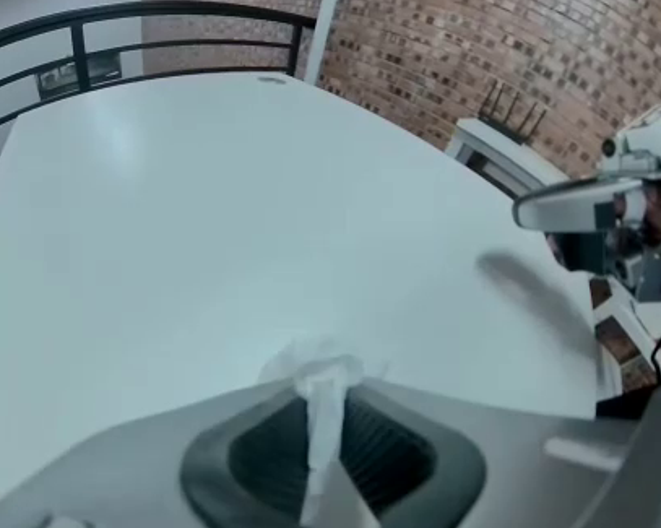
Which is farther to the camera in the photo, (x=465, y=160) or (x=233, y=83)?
(x=465, y=160)

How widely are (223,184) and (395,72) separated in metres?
1.658

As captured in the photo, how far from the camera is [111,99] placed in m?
0.251

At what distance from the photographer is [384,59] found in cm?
127.0

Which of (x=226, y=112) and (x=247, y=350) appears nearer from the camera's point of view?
(x=247, y=350)

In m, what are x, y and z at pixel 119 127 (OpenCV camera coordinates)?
(-0.250, -0.163, 0.207)

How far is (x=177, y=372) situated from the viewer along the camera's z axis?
9.8 cm

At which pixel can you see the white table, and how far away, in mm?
[190,234], 148 mm

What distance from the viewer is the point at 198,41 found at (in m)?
0.937

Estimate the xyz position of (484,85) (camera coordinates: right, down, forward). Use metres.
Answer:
(0.854, -0.954, 1.028)

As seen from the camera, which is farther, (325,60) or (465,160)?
(325,60)

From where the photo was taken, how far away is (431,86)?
1.214 meters

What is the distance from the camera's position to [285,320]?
0.438 ft

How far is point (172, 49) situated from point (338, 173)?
4482mm

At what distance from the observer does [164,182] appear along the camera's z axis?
0.564 ft

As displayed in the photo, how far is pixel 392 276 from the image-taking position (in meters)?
0.180

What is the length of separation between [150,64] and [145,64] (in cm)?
35.7

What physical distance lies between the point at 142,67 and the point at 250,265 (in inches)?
252.96

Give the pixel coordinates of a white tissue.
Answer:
[315,377]
